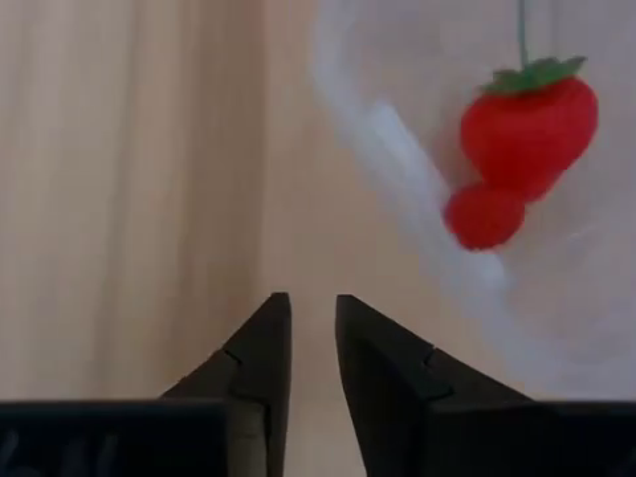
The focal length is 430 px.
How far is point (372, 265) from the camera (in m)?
0.150
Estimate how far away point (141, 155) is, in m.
0.150
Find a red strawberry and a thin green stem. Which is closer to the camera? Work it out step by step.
Red strawberry: at (530, 121), depth ≈ 13.4 cm
Thin green stem: at (522, 24), depth ≈ 16.4 cm
Depths: 13.4 < 16.4
Answer: red strawberry
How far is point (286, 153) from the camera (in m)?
0.153
